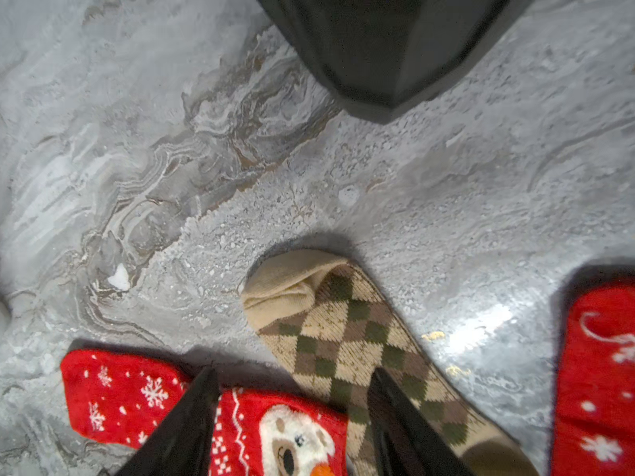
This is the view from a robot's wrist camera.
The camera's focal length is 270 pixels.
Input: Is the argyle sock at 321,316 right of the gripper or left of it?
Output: right
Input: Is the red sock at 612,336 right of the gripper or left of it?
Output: right
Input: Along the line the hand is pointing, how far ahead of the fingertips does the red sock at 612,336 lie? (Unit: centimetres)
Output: 2.0 cm
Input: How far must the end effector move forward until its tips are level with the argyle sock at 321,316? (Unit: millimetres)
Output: 52 mm
